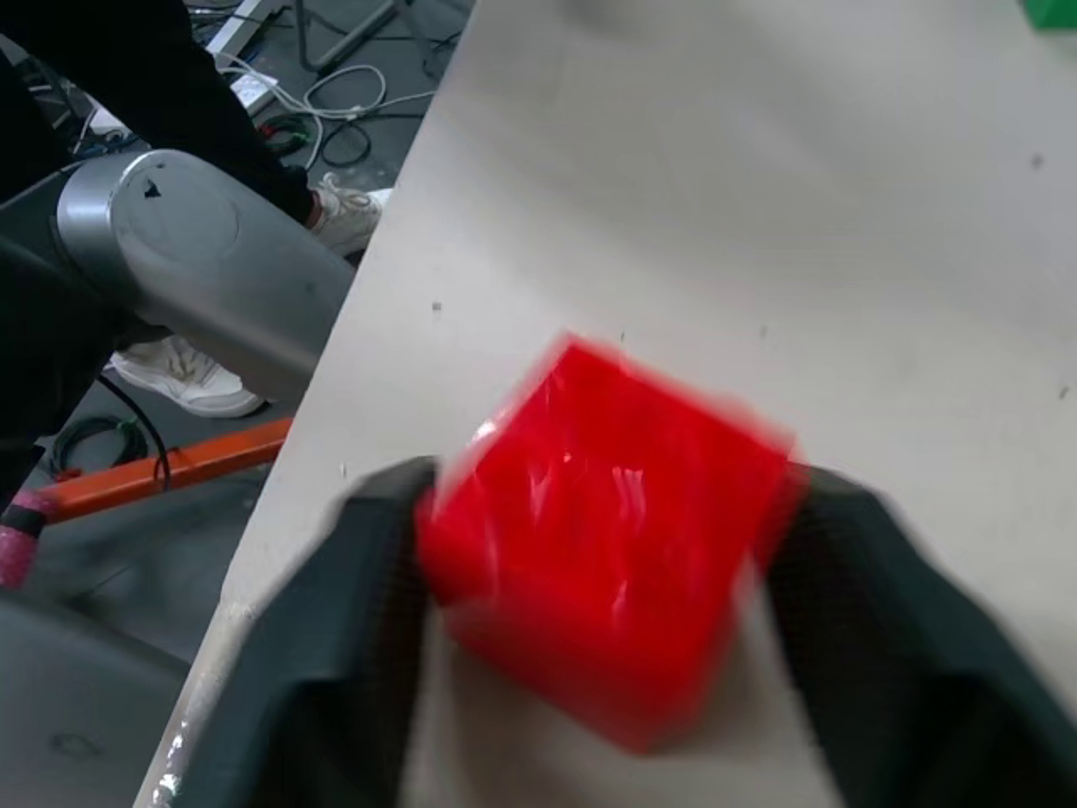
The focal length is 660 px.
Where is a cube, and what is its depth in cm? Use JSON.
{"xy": [604, 534], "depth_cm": 7.3}
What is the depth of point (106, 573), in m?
0.878
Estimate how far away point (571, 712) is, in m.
0.090
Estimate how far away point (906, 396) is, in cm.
12.0
